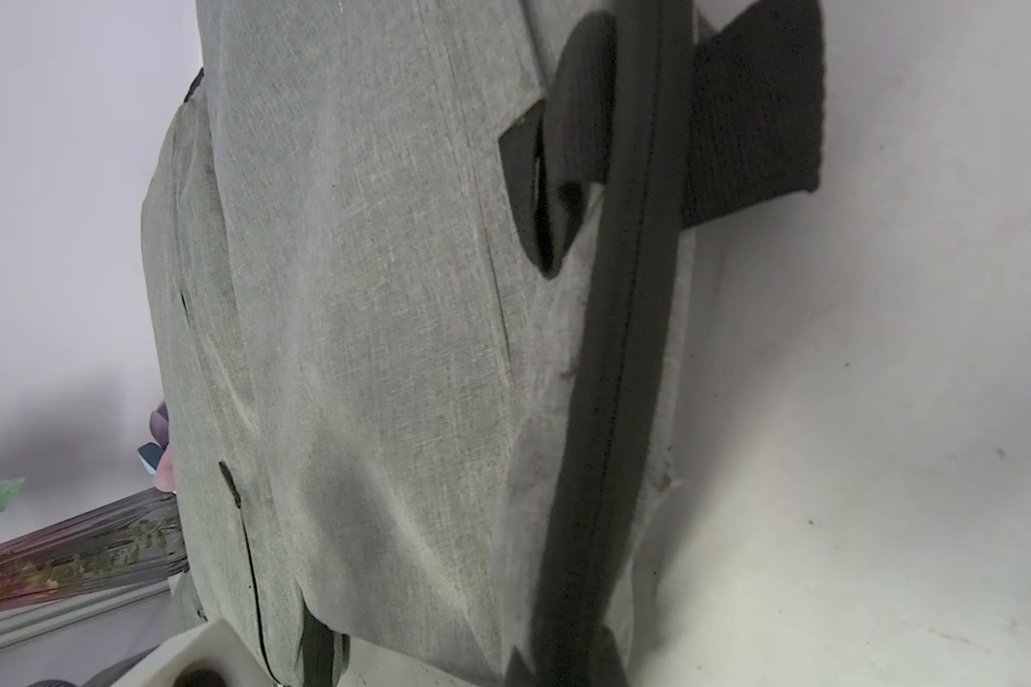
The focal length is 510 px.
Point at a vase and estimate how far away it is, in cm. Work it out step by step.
Pixel: (116, 547)
Edge pixels: (36, 531), (58, 599)
Size in pixels = √((58 - 36)² + (599 - 531)²) = 71 px
True size ≈ 7.4 cm
Distance = focal length × true size / size in pixels = 510 × 7.4 / 71 = 53.2 cm
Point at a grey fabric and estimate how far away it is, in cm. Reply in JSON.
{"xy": [368, 338], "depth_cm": 16.5}
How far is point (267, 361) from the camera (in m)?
0.253
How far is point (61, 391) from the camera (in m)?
0.578
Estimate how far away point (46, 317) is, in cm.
52.5
